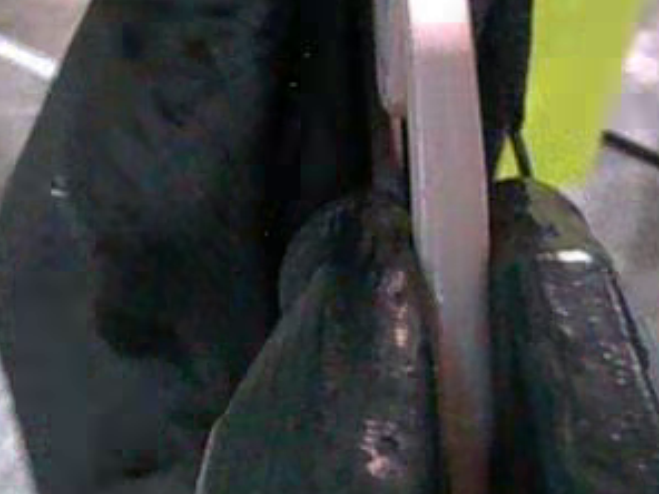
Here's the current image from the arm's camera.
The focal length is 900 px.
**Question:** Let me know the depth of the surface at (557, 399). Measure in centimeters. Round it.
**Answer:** 6 cm

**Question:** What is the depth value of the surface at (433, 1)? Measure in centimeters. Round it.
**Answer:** 7 cm

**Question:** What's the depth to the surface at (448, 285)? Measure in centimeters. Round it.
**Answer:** 7 cm

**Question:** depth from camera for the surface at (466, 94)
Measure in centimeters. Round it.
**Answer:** 7 cm

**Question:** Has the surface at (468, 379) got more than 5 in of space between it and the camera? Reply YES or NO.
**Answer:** NO

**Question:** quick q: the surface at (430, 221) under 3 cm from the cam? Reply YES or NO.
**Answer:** NO

